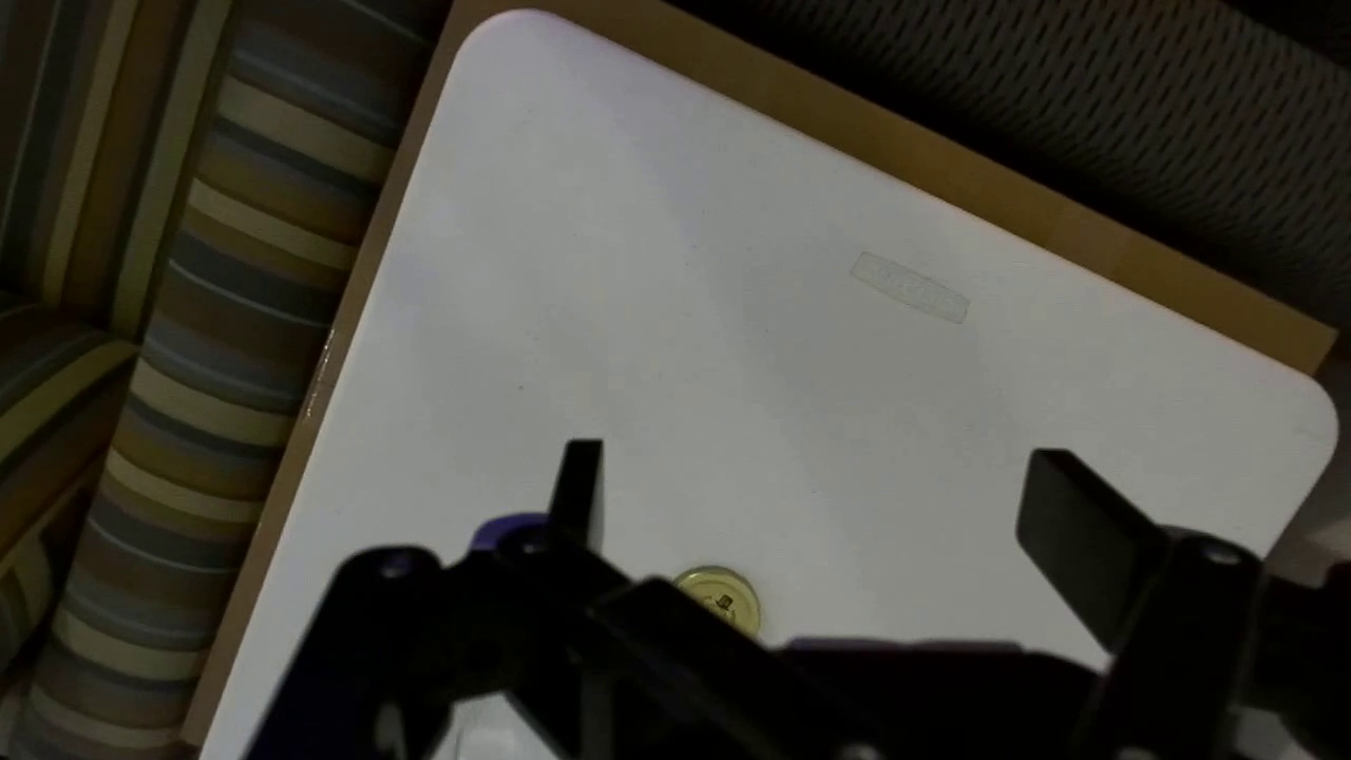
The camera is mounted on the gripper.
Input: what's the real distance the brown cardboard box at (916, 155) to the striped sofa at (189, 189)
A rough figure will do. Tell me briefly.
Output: About 0.61 m apart.
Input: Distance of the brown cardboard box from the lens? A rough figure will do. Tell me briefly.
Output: Roughly 0.49 m.
